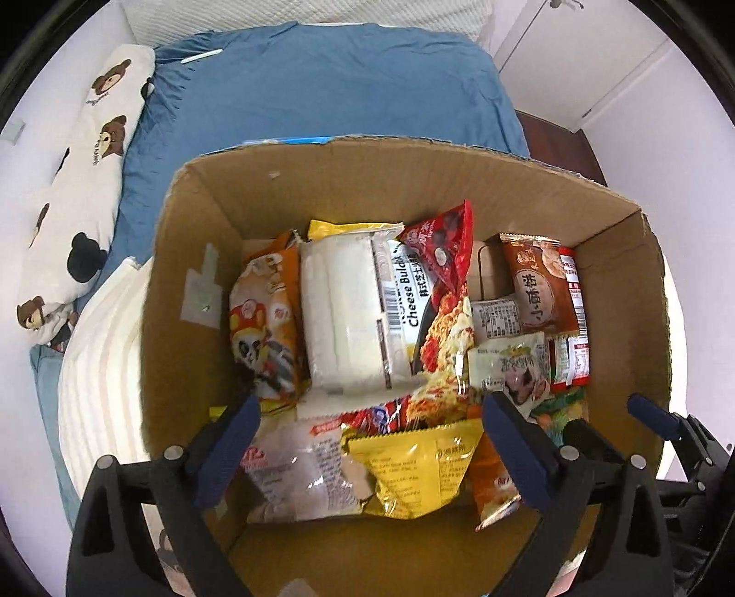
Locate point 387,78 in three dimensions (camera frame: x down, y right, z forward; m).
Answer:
(-0.729, 0.052, 0.654)

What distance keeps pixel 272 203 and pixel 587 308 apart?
0.295 m

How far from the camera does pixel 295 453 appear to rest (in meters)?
0.148

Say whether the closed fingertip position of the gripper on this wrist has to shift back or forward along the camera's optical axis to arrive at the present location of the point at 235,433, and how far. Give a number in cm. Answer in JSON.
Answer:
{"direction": "back", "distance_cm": 4.4}

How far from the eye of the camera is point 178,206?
11.9cm

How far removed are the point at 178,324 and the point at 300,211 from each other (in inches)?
4.24

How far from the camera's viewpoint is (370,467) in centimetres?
16.0

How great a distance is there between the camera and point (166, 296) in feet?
0.393

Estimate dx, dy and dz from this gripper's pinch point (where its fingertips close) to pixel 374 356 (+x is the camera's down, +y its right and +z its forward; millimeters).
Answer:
(-11, 2, 17)

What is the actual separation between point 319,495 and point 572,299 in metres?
0.249

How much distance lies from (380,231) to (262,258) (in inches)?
3.04

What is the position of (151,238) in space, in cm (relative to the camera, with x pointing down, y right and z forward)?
(-18.3, -54.2, 52.4)

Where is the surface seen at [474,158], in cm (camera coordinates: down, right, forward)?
(-8.4, 5.6, 12.9)

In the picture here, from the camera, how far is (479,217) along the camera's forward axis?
193 mm

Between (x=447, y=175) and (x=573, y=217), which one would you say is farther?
(x=573, y=217)

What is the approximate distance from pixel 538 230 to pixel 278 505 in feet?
0.931

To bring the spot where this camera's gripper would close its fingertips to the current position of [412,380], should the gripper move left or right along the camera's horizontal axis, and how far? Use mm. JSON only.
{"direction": "right", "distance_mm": 25}

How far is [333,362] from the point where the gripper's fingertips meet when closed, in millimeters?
29

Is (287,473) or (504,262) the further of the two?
(504,262)

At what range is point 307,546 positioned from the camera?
0.150 m

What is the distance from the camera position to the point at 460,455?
0.157 meters

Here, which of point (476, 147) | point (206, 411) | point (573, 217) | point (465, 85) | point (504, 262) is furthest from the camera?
point (465, 85)

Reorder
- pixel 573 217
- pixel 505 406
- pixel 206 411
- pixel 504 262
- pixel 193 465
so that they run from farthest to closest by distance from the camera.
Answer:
pixel 504 262 → pixel 573 217 → pixel 206 411 → pixel 505 406 → pixel 193 465

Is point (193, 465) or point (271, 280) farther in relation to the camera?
point (271, 280)

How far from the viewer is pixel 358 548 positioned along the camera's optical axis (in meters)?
0.151

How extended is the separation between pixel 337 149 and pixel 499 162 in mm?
89

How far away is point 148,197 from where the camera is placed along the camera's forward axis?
529 millimetres
